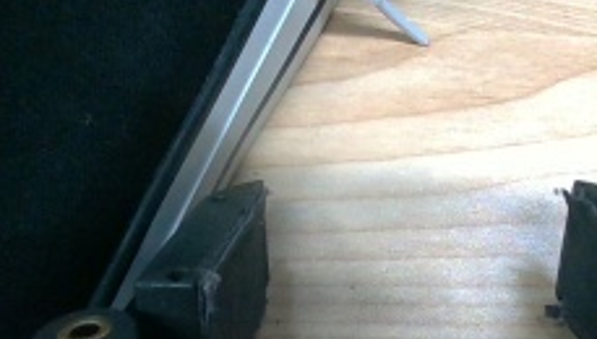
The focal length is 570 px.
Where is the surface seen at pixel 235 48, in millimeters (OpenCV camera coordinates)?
(-11, -21, 104)

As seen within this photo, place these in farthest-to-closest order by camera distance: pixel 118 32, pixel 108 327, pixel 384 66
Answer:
pixel 384 66 > pixel 118 32 > pixel 108 327

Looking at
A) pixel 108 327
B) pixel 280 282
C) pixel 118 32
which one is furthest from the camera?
pixel 280 282

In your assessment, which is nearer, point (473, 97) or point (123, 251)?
point (123, 251)

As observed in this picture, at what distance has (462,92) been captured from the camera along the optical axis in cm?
13.4

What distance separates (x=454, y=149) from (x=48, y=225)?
8.3cm

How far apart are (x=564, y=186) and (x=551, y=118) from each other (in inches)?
0.71

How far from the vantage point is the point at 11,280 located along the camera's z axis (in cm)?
7.7

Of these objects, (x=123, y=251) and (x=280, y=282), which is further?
(x=280, y=282)

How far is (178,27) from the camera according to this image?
0.313 ft

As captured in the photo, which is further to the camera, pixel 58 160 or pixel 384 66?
pixel 384 66

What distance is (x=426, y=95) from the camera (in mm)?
134

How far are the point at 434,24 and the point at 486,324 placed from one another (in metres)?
0.08

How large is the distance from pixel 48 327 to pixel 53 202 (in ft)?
0.07

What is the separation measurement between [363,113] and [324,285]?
0.140 ft

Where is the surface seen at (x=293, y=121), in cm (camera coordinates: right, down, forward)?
(-0.1, -1.1, 13.4)

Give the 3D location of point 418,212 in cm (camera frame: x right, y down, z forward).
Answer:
(2.6, 0.9, 11.9)

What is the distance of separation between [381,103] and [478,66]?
2.6cm

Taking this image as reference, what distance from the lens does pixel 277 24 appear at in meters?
0.12

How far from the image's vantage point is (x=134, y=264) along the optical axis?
3.38 inches

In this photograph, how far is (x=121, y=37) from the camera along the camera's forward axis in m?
0.09

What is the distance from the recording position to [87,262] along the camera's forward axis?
0.09 metres

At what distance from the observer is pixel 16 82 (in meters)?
0.08
